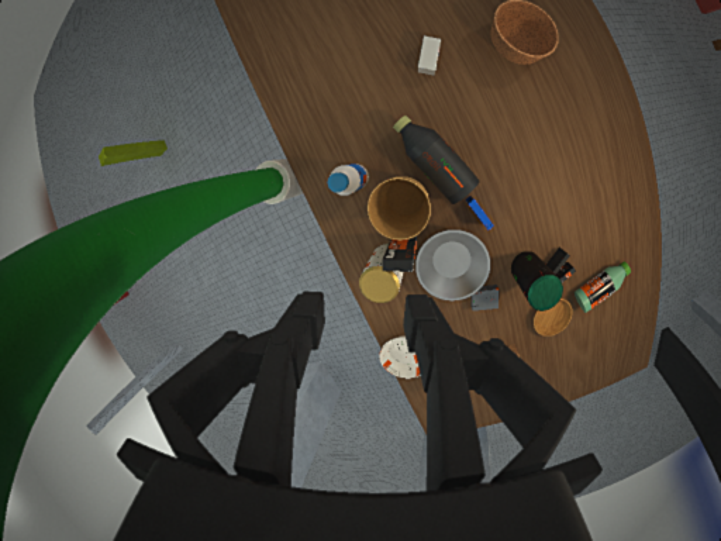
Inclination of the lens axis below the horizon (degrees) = 63
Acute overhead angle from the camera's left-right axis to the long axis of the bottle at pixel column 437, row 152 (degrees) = 44
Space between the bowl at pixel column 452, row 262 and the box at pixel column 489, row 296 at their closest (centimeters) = 1.6
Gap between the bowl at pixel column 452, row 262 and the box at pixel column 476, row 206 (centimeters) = 2.3
